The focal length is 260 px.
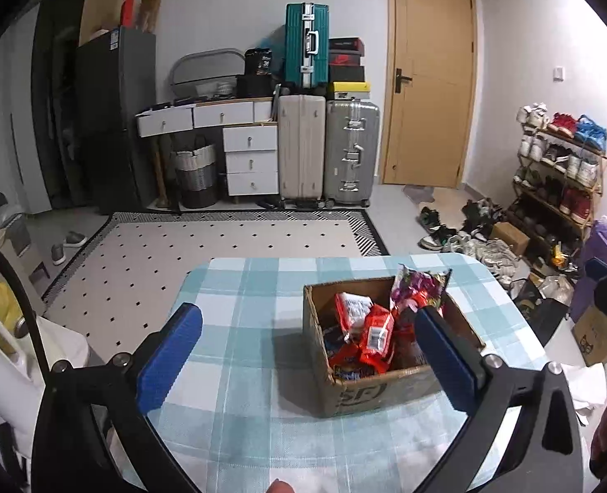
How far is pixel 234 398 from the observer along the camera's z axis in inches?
11.49

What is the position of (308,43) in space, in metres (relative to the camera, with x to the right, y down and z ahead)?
(0.023, -1.216, 1.174)

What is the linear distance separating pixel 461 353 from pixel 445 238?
1.44m

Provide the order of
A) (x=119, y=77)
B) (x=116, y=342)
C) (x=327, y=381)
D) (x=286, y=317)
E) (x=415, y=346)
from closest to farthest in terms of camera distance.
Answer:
(x=327, y=381)
(x=415, y=346)
(x=286, y=317)
(x=116, y=342)
(x=119, y=77)

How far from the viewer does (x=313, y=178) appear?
1.65 m

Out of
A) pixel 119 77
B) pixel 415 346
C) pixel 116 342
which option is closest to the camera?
pixel 415 346

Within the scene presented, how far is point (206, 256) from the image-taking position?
128.5cm

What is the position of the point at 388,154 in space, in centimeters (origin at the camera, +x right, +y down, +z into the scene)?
(74.6, -80.7, 204.7)

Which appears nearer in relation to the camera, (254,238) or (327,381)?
(327,381)

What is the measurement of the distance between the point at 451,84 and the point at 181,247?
2.52m

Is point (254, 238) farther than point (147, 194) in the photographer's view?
No

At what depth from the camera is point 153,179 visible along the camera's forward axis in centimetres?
174.7

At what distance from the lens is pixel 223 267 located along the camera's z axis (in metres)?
0.52

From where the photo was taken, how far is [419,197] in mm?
1975

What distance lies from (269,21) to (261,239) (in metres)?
1.64

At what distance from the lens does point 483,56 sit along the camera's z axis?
143.4 centimetres

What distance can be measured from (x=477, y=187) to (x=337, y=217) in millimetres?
1562

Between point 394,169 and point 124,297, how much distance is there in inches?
88.66

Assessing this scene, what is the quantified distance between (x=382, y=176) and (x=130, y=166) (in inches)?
82.12

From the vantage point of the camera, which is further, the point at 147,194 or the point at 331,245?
the point at 147,194

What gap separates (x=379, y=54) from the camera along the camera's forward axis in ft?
5.06

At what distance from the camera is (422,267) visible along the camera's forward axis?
52.2cm

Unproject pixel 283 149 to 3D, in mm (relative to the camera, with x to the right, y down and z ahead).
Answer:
(-130, -611, 1530)
